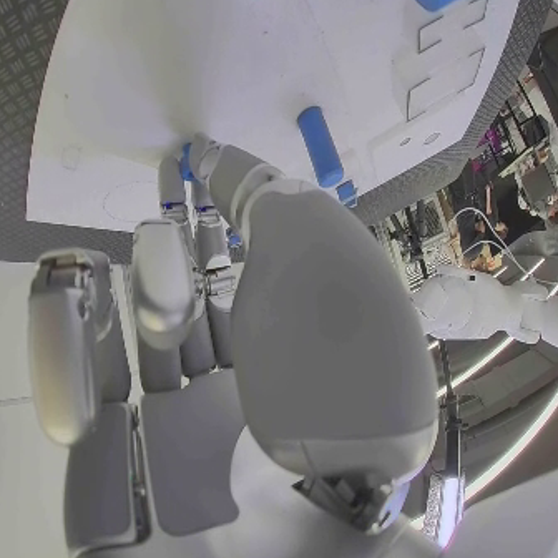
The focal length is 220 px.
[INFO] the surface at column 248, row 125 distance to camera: 12.4 centimeters
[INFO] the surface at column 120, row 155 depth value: 10.5 centimeters
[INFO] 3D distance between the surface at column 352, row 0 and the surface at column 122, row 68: 10.8 centimeters
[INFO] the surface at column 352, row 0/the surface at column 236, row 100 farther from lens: the surface at column 236, row 100
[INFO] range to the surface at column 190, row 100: 9.1 centimeters
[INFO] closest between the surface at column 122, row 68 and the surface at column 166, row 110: the surface at column 122, row 68
